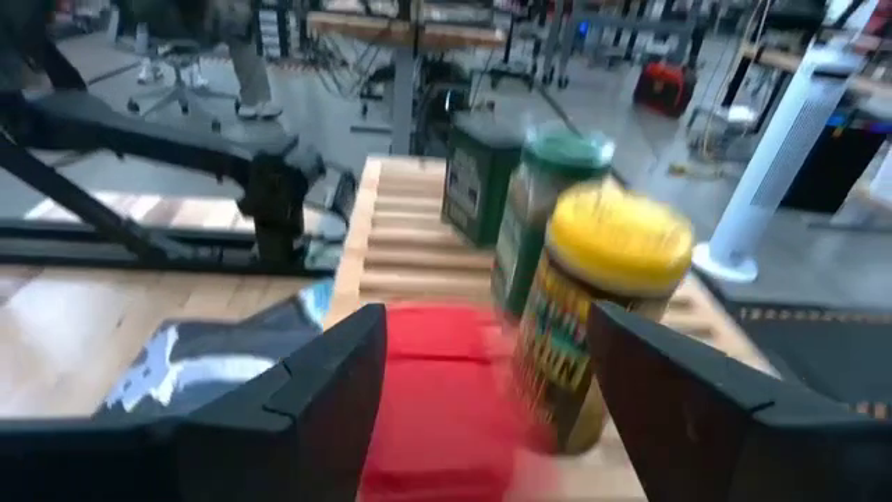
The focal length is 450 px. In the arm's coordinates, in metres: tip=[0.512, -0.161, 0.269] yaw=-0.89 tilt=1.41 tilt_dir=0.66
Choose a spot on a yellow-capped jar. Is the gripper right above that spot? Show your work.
Yellow-capped jar: at (615, 258)
Going straight down, the gripper lands: below the image
Gap right in the image ≈ 0.044 m
Gap up in the image ≈ 0.037 m
Image right, in the arm's axes = (cos(yaw), sin(yaw)) = (cos(-0.89), sin(-0.89)) = (0.629, -0.777)
Image up, in the arm's axes = (-sin(yaw), cos(yaw)) = (0.777, 0.629)
Move = gap right × image right + gap up × image up = 0.044 × (0.629, -0.777) + 0.037 × (0.777, 0.629) = (0.056, -0.011) m
Goal = tip + move = (0.512, -0.161) + (0.056, -0.011) = (0.568, -0.172) m
Length of the move = √(0.056² + (-0.011)²) = 0.057 m
Lined up (within 0.02 m)? 0.057 ≥ 0.02, so no
